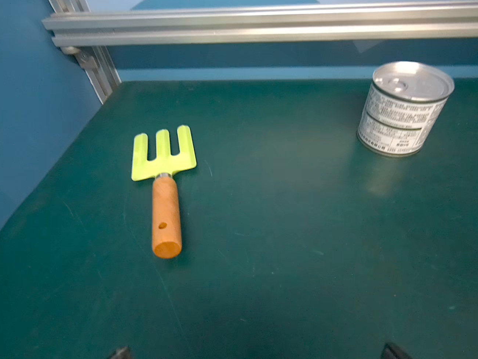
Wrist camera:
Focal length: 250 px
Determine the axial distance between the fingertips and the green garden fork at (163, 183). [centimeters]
15.3 cm

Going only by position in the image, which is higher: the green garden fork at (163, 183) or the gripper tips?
the green garden fork at (163, 183)

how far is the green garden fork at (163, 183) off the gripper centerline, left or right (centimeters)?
8.9 cm left

